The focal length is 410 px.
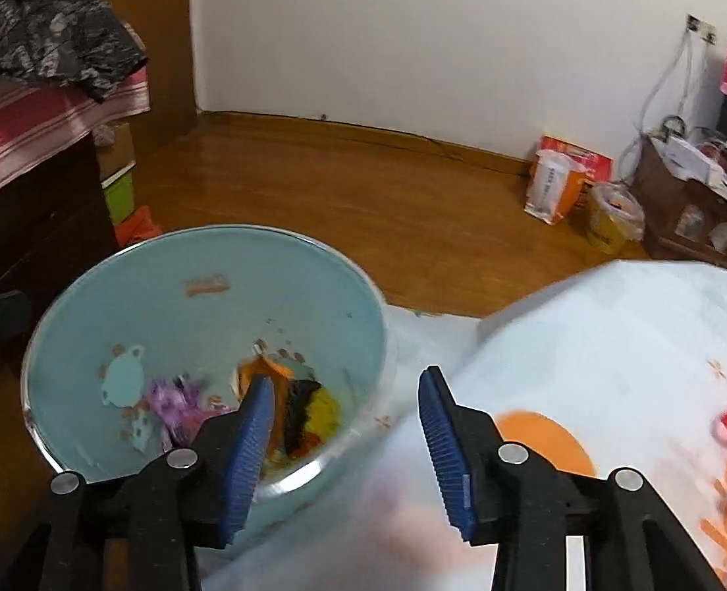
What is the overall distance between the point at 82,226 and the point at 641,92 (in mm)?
2142

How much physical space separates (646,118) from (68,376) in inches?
85.86

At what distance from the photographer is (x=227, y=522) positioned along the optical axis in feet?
0.215

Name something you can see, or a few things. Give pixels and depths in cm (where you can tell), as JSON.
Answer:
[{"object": "purple wrapper", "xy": [176, 407], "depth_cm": 31.6}, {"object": "white-orange wrapper", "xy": [269, 374]}, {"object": "white tablecloth", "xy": [611, 348], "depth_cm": 21.2}, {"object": "light-blue basin", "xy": [163, 295], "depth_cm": 30.1}]

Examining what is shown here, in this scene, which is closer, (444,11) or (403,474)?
(403,474)

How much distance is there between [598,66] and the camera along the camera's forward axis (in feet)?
4.580

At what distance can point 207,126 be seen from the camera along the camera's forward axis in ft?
6.812

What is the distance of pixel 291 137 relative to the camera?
1981mm

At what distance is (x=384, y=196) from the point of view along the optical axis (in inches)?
62.71

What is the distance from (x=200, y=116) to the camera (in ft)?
6.946

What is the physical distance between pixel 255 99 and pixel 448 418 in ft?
7.587

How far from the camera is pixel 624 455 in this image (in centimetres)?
16.0

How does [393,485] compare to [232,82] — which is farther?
[232,82]

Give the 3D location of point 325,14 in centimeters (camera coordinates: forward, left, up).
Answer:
(161.1, 16.5, 134.6)

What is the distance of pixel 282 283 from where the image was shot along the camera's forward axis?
317 millimetres

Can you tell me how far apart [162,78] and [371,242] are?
1422 millimetres

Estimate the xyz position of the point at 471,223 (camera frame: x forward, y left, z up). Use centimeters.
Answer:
(148.8, -41.0, 26.9)

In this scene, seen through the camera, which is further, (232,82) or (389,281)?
(232,82)
